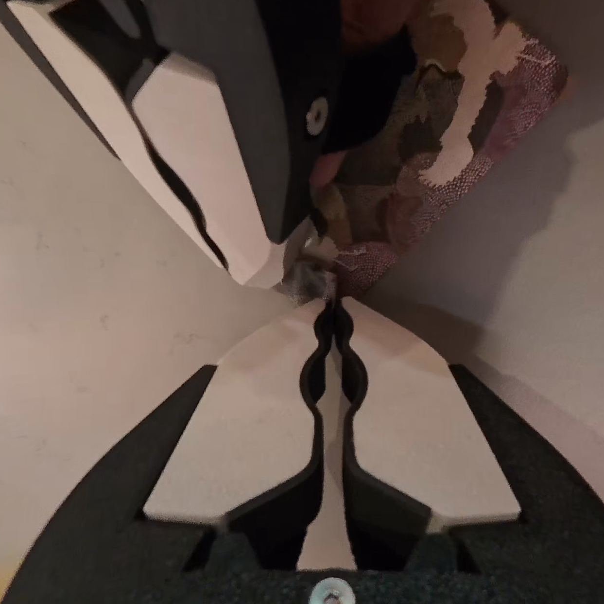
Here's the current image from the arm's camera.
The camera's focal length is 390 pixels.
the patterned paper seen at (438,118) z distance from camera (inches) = 5
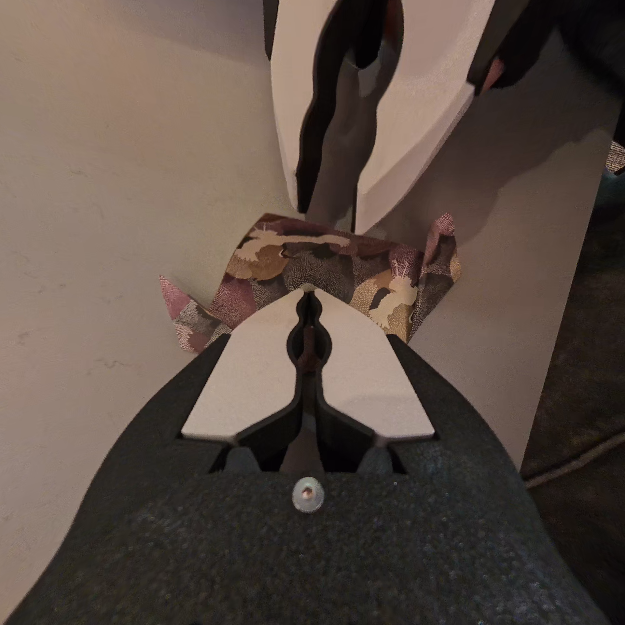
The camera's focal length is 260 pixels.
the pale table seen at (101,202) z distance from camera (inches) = 6
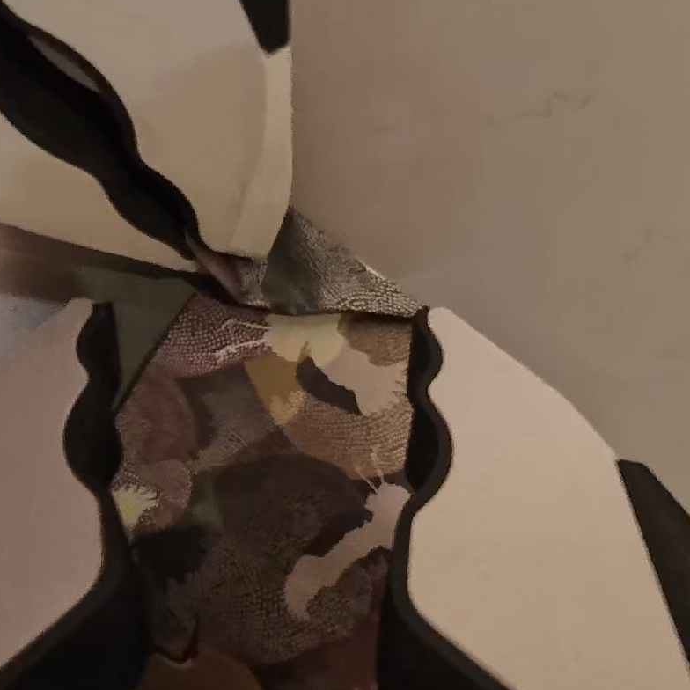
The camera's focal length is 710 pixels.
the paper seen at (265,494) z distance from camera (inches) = 5
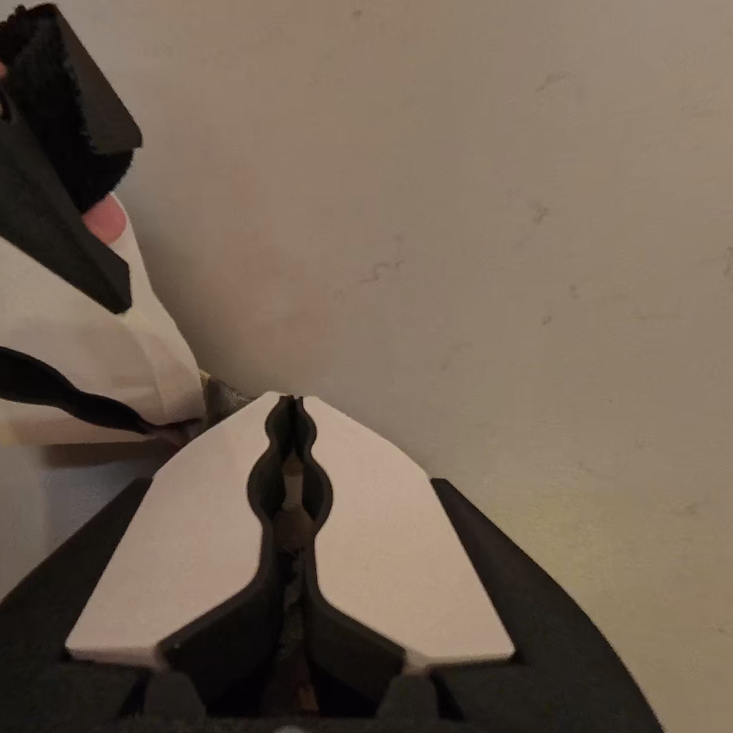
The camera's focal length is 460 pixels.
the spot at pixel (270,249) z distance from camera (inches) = 6
